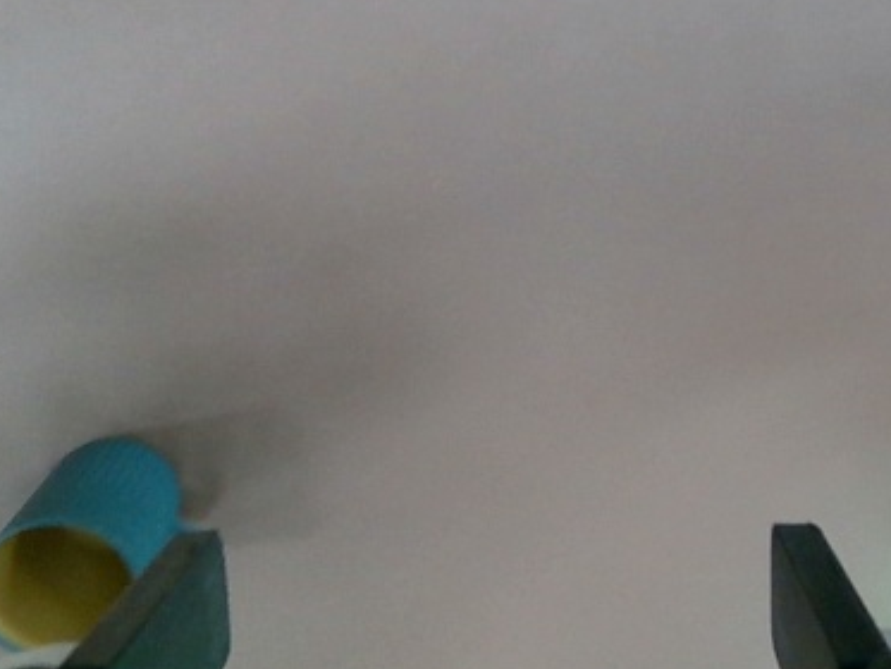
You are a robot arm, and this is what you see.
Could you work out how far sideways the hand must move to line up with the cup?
left by 222mm
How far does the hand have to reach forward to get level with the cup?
roughly 296mm
